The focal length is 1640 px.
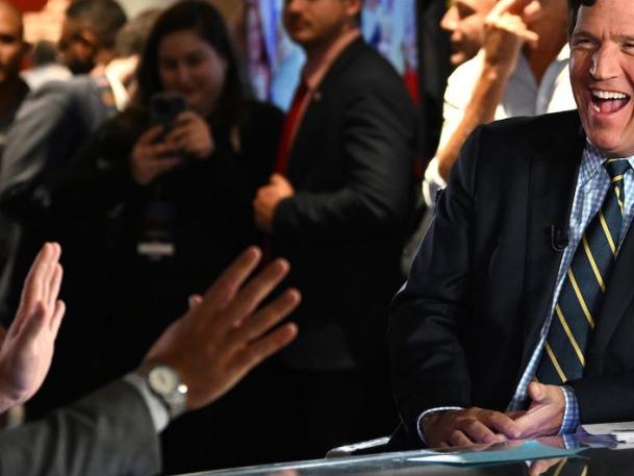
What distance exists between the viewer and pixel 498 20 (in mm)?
3580

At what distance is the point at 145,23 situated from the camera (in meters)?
5.94

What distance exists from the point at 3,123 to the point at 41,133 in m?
0.89

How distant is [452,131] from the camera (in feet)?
11.9

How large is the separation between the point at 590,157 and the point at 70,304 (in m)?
2.35

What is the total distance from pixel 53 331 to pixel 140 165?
2558 mm

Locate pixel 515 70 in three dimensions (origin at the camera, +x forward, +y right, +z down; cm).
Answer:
(367, 44, -37)

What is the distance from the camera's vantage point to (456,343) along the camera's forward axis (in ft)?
9.33

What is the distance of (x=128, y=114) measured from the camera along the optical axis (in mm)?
4933

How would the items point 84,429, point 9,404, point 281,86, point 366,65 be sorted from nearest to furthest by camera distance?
point 84,429 < point 9,404 < point 366,65 < point 281,86

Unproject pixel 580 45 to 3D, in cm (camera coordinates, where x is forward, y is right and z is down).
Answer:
(279, 45, -33)

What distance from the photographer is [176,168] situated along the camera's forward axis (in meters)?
4.75

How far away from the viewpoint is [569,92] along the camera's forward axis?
3451mm

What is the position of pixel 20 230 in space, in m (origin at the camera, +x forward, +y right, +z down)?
(5.38, -0.98, -0.02)

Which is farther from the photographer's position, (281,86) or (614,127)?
(281,86)

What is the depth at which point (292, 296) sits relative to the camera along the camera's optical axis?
1817 millimetres

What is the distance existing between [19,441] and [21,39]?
527 centimetres

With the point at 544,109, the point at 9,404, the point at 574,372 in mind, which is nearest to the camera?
the point at 9,404

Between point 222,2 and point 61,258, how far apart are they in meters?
12.5

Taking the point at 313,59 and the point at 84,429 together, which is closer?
the point at 84,429

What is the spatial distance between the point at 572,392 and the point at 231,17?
15.1 m

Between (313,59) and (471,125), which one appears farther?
(313,59)

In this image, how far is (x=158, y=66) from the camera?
4.96 meters
